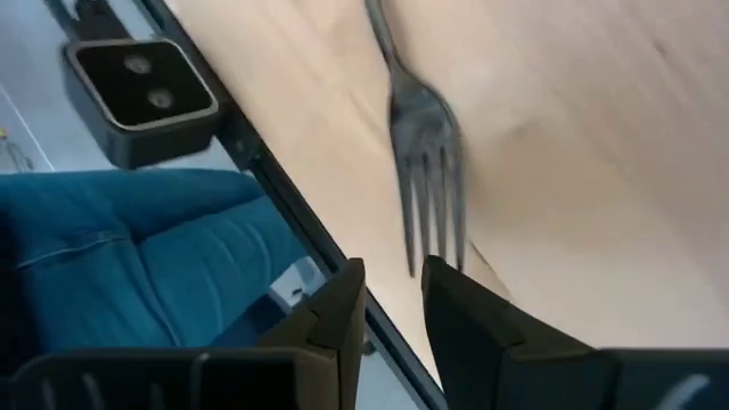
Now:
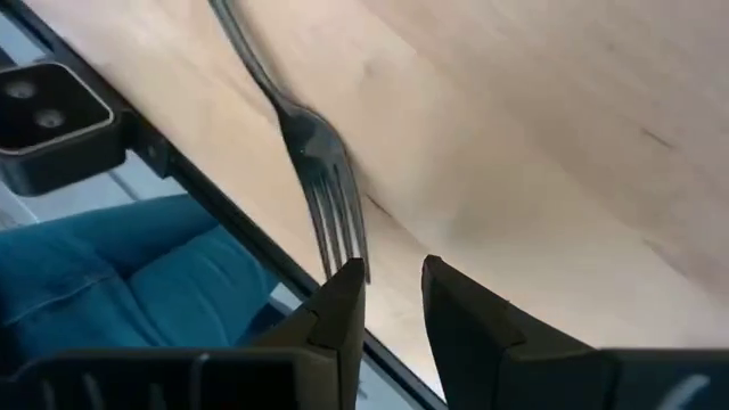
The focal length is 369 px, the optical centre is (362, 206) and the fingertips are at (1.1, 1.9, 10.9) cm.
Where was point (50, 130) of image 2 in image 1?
[160, 110]
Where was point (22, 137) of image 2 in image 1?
[133, 112]
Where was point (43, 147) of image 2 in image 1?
[154, 127]
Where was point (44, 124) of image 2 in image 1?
[155, 103]
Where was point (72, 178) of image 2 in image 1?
[163, 158]
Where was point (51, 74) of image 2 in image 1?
[166, 53]
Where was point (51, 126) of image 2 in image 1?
[161, 106]
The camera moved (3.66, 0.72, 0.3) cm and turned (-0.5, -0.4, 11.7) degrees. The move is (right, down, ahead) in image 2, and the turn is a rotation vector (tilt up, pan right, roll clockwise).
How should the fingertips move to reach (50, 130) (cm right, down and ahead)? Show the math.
Match in image 1: (160, 110)
Lens distortion: small
With the camera's turn undone = (160, 110) rotated by (0.5, 0.4, -11.7) degrees = (147, 150)
Disparity in x = 147 − 50 = 97 px
Pixels from centre = 147 − 362 = -215 px
Depth = (focal length × move right − pixels from centre × move ahead) ÷ disparity = (369 × 3.66 − (-215) × 0.3) ÷ 97 = (1350.54 − (-64.5)) ÷ 97 = 1415.04 ÷ 97 = 14.6 cm
Right of the camera = (x − centre x) × depth ÷ focal length = (50 − 362) × 14.6 ÷ 369 = -12.3 cm
Down from the camera = (y − centre y) × depth ÷ focal length = (130 − 206) × 14.6 ÷ 369 = -3.0 cm
From the fingertips = (right, down, depth) − fingertips = (-12.3, -3.0, 14.6) − (1.1, 1.9, 10.9) = (-13.4, -4.9, 3.7) cm
Is that point where the fingertips would close? no
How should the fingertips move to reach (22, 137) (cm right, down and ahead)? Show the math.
Match in image 1: (133, 112)
Lens distortion: small
With the camera's turn undone = (133, 112) rotated by (0.5, 0.4, -11.7) degrees = (122, 157)
Disparity in x = 122 − 22 = 100 px
Pixels from centre = 122 − 362 = -240 px
Depth = (focal length × move right − pixels from centre × move ahead) ÷ disparity = (369 × 3.66 − (-240) × 0.3) ÷ 100 = (1350.54 − (-72)) ÷ 100 = 1422.54 ÷ 100 = 14.2 cm
Right of the camera ≈ -13.3 cm
Down from the camera ≈ -2.7 cm
From the fingertips = (right, down, depth) − fingertips = (-13.3, -2.7, 14.2) − (1.1, 1.9, 10.9) = (-14.4, -4.6, 3.3) cm
Is that point where the fingertips would close? no
